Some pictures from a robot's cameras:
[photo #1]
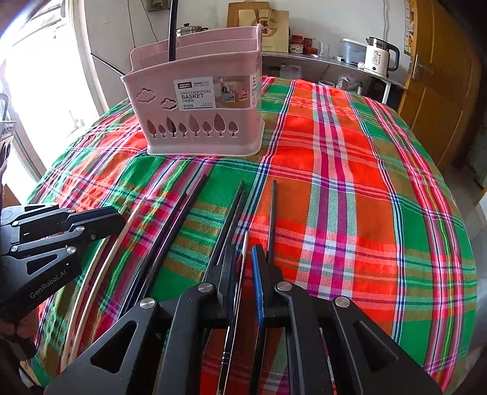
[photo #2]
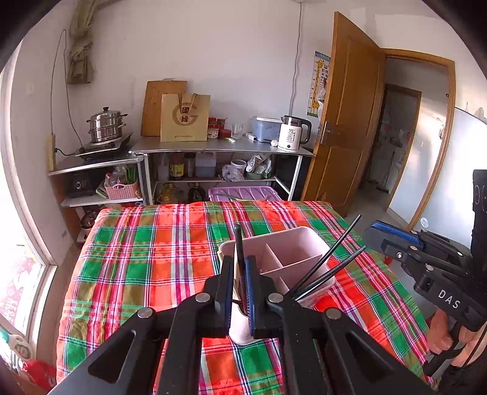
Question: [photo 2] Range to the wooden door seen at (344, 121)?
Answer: Approximately 116.5 cm.

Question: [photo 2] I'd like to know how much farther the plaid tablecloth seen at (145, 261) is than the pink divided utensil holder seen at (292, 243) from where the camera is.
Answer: About 6.5 cm.

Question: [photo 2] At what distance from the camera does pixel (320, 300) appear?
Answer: 31.6 cm from the camera.

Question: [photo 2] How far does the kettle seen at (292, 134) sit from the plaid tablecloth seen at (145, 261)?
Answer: Around 110.7 cm.

